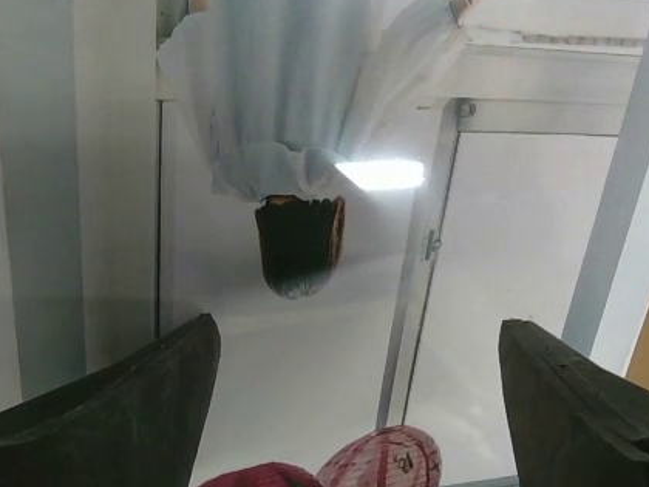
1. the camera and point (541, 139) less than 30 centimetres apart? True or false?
true
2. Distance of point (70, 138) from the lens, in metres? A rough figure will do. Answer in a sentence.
Relative to the camera, point (70, 138) sits at a depth of 0.13 metres.
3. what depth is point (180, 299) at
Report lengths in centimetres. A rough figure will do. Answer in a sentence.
The distance from the camera to point (180, 299) is 15 centimetres.
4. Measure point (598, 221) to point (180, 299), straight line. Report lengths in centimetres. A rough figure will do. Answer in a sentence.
Point (180, 299) lies at a distance from point (598, 221) of about 14 centimetres.
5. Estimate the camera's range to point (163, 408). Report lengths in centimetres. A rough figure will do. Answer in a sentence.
The camera is separated from point (163, 408) by 12 centimetres.
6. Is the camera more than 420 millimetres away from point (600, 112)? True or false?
false
